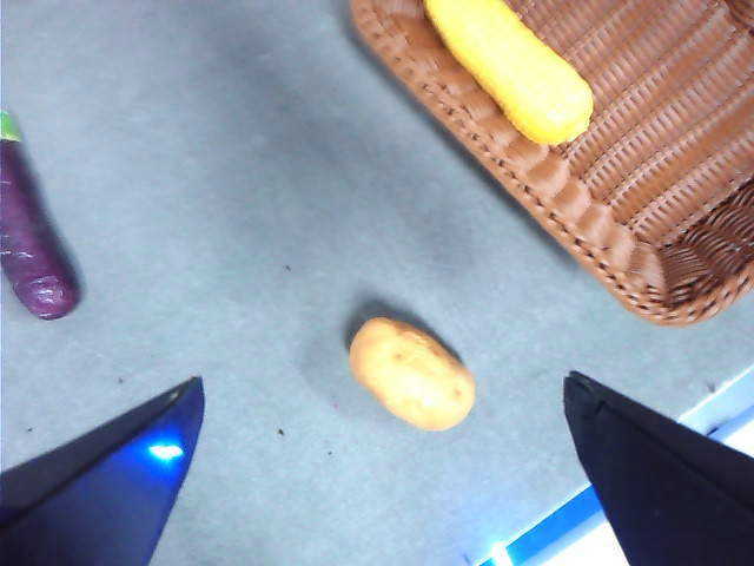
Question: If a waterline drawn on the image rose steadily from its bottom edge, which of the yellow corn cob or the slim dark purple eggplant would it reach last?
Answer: The yellow corn cob

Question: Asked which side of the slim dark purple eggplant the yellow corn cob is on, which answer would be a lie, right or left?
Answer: Left

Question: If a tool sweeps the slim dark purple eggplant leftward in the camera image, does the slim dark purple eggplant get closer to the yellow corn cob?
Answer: No

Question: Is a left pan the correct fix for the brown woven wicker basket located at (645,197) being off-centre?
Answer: No

